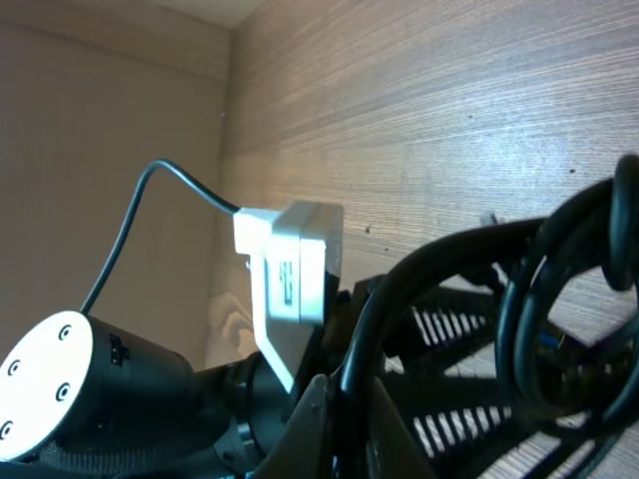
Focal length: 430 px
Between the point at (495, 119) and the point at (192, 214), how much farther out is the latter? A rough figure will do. 0.62 m
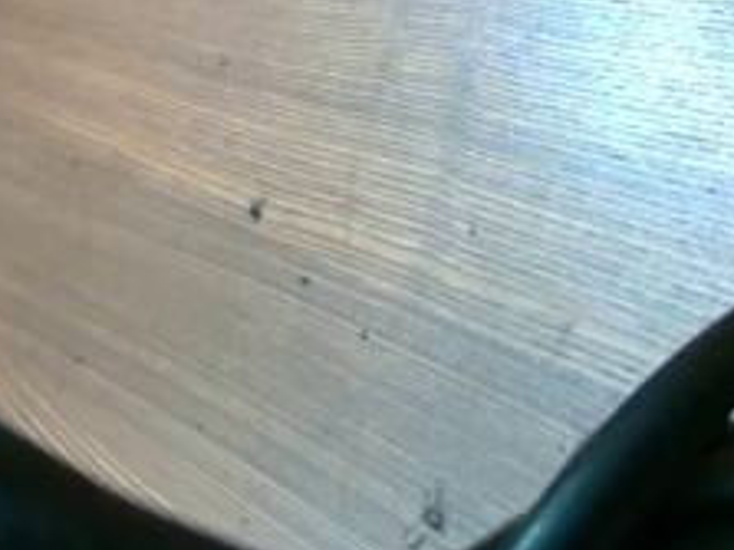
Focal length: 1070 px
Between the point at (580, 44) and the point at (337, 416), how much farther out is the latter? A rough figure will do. 0.06 m
